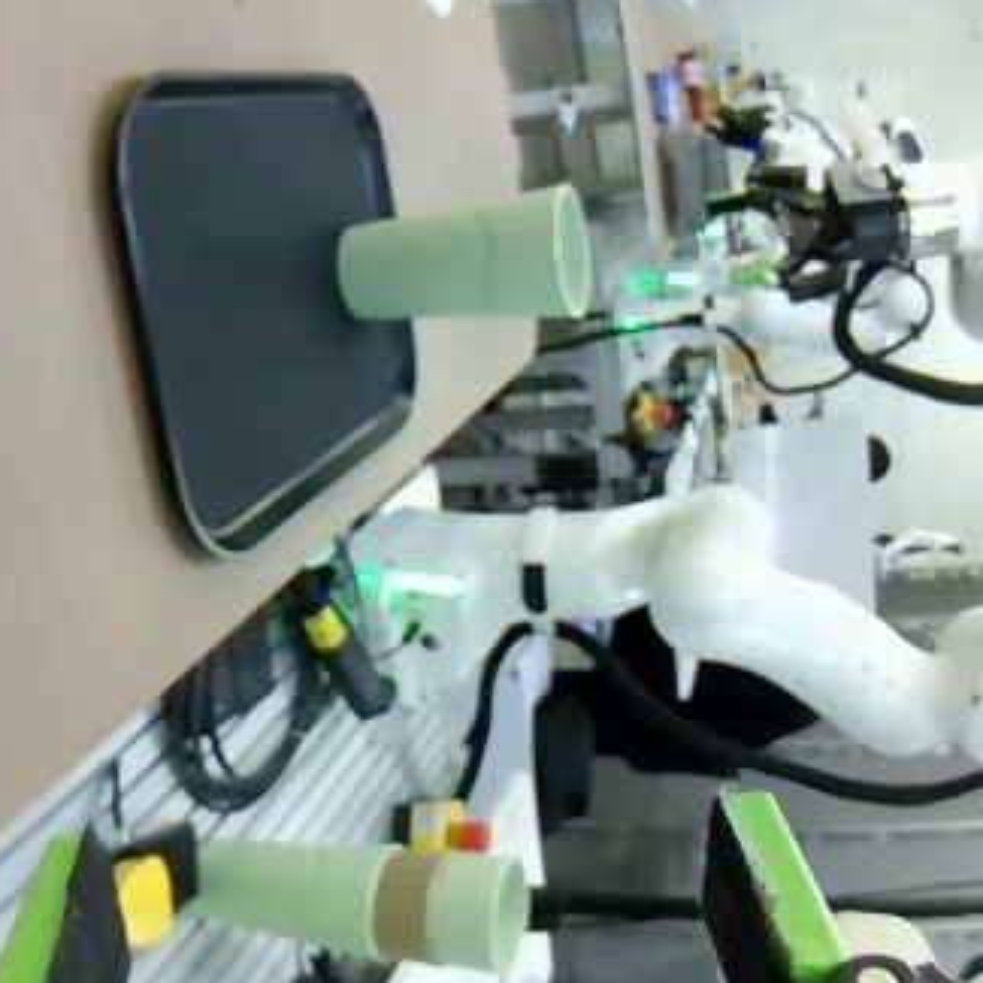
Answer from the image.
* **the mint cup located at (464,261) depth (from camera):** 69.9 cm
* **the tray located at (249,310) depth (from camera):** 64.5 cm
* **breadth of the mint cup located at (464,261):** 7.1 cm
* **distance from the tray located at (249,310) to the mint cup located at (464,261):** 14.8 cm
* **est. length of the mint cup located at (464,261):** 17.4 cm
